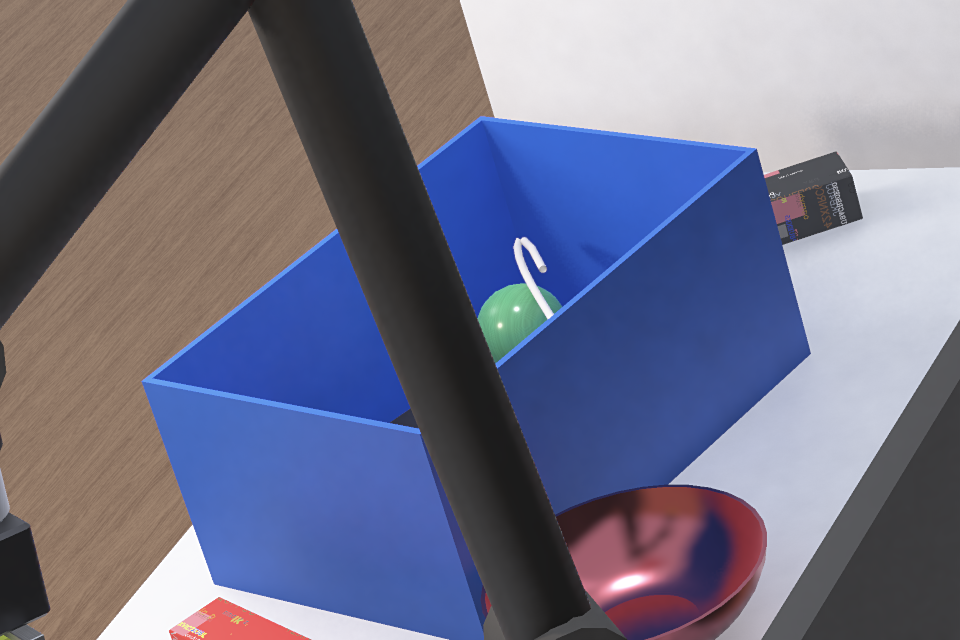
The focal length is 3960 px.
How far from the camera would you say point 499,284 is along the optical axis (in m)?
2.98

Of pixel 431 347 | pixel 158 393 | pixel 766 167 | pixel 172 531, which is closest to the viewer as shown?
pixel 431 347

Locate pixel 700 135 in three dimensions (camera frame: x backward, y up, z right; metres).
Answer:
(-3.219, 0.150, 0.179)

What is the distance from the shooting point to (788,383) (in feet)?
9.27

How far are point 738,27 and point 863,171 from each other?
0.16 meters

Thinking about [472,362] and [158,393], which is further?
[158,393]

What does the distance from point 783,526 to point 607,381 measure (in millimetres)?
154

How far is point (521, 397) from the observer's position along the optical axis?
2.62 m

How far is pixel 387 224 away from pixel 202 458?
0.52 m

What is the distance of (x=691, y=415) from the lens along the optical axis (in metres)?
2.76

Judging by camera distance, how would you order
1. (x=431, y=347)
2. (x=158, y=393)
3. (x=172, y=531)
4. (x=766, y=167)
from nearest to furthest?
(x=431, y=347)
(x=158, y=393)
(x=766, y=167)
(x=172, y=531)

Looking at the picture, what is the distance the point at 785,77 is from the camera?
124.12 inches

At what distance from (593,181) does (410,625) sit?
1.328 feet

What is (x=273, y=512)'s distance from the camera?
270.0cm

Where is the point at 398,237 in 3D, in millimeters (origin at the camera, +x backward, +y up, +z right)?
(-2250, 47, -46)

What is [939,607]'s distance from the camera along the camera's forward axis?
196.2 centimetres

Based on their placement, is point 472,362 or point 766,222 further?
point 766,222

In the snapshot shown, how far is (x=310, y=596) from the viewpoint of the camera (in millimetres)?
2726

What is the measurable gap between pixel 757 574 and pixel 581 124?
2.671 feet

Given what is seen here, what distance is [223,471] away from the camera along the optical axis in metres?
2.71

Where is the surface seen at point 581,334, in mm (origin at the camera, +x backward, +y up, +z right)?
(-2657, -10, 68)

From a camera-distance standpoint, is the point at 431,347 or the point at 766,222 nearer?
the point at 431,347

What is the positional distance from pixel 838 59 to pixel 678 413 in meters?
0.48
